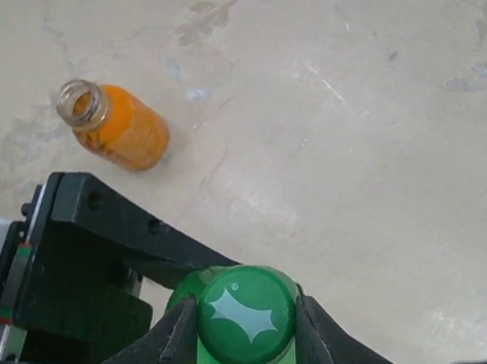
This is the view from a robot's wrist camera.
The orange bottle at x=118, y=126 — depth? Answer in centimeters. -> Approx. 43.0 centimeters.
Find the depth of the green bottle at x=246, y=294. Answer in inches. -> Approx. 5.4 inches.
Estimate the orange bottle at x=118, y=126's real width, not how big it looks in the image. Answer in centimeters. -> Approx. 5.8 centimeters.
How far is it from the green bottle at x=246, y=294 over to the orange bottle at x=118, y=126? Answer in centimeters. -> Approx. 32.4 centimeters.
